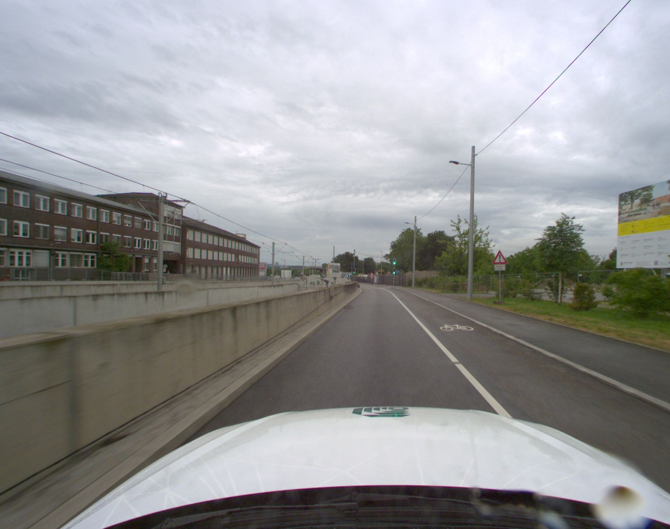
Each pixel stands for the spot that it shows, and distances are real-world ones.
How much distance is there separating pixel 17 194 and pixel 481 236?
66.4 metres

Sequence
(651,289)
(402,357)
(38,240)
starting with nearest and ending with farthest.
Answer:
(402,357)
(651,289)
(38,240)

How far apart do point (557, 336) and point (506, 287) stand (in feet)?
56.5

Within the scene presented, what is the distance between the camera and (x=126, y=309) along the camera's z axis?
17.2 m

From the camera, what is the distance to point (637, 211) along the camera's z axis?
19.8m

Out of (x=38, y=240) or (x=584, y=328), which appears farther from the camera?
(x=38, y=240)

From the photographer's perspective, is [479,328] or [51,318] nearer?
[479,328]

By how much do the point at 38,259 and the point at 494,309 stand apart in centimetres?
5989

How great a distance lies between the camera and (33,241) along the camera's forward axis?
51205 mm

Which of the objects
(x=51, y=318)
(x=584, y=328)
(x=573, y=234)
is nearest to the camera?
(x=584, y=328)

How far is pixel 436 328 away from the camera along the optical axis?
9.96 metres

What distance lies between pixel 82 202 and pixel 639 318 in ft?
229

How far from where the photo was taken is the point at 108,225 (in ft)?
210

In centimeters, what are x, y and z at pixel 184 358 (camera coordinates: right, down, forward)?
(-180, 114, 440)

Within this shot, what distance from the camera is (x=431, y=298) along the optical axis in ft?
74.9

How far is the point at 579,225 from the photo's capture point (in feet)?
49.9

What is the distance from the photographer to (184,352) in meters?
4.41

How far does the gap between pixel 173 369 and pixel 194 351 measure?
43cm

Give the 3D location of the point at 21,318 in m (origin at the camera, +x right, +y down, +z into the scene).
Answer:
(-10.11, 1.77, 12.55)

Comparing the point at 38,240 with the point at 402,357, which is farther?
the point at 38,240

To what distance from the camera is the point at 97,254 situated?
61.4 meters

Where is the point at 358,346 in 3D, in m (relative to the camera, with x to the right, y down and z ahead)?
(0.57, 1.82, 7.57)

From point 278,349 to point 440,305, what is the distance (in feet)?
41.8
